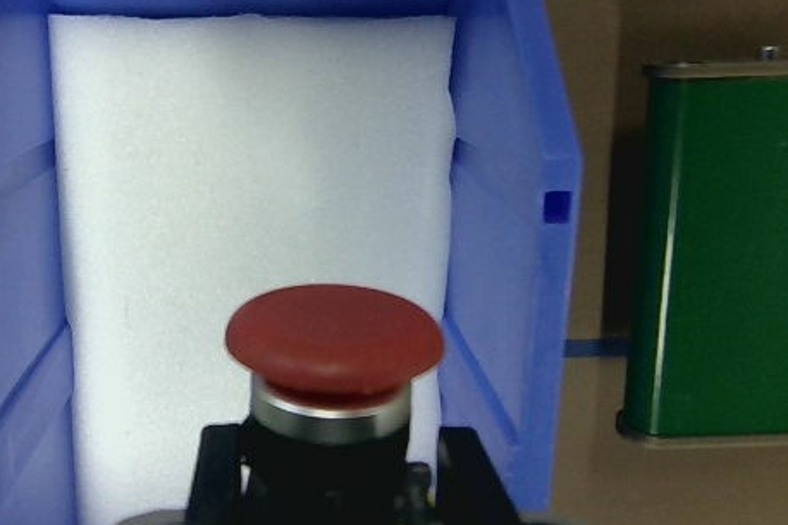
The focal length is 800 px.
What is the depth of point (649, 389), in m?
0.333
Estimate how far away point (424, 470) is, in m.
0.148
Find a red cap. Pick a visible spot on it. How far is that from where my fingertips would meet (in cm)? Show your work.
Where the fingertips would meet: at (350, 472), depth ~ 16.0 cm
Red cap: at (324, 338), depth ~ 13.0 cm
Ahead = object depth - fingertip depth = 13.0 - 16.0 = -3.0 cm
Right of the fingertips ~ -0.7 cm
Down from the fingertips ~ -3.3 cm
Distance = sqrt(ahead**2 + right**2 + down**2) = sqrt((-3.0)**2 + (-0.7)**2 + (-3.3)**2) = 4.5 cm
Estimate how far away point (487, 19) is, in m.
0.293
